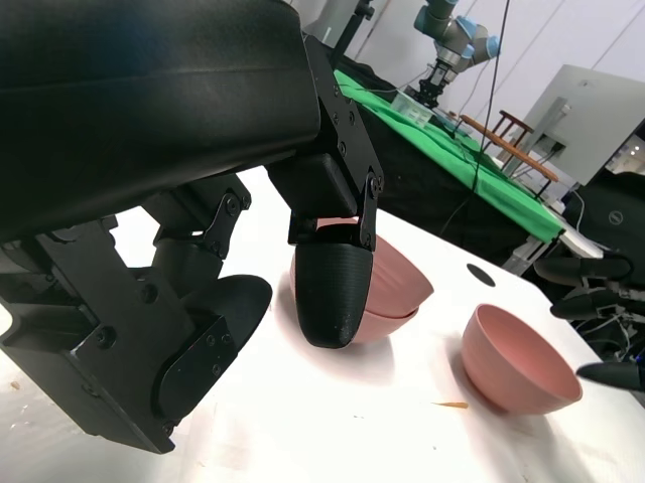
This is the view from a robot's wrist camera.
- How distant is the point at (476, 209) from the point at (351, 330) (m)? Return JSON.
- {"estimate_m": 1.071}
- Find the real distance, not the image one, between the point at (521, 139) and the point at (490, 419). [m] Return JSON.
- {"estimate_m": 1.278}
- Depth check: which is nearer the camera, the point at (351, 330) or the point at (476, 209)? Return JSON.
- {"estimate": "point at (351, 330)"}
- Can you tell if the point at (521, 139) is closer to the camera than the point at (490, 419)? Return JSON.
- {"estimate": false}
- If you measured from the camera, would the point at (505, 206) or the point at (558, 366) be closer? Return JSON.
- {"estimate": "point at (558, 366)"}
